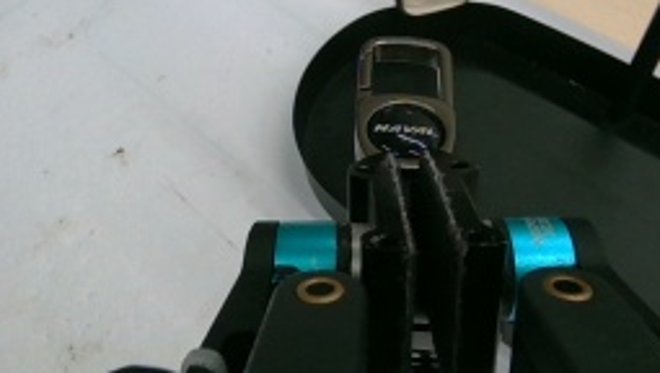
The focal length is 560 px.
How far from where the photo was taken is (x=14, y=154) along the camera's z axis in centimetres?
33.7

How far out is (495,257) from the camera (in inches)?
3.08

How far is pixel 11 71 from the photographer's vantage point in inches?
14.74

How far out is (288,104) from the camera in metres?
0.331

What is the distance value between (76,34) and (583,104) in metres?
0.328

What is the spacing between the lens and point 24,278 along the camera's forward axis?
29.3cm

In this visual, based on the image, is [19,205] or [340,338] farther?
[19,205]

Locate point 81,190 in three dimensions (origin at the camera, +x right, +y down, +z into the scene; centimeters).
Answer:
(-13.8, 0.2, 31.7)

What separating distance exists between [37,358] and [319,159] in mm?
169

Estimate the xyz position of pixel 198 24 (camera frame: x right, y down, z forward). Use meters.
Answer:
(-0.088, -0.108, 0.376)

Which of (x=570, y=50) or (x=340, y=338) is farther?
(x=570, y=50)

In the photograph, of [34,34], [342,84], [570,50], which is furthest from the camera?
[34,34]

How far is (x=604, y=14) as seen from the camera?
0.362 meters

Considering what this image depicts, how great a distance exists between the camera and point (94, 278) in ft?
0.945

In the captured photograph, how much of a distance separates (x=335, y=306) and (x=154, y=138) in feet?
0.934

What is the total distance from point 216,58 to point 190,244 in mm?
129

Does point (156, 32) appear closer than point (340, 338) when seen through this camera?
No

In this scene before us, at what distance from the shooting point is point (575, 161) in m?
0.290

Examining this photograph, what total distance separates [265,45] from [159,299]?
172 mm

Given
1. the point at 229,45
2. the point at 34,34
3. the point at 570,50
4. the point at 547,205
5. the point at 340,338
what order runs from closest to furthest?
the point at 340,338 < the point at 547,205 < the point at 570,50 < the point at 229,45 < the point at 34,34

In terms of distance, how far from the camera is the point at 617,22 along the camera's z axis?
0.357 m

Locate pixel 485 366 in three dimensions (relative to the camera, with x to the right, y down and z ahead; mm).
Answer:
(23, 26, 82)

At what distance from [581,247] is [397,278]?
1.15 inches
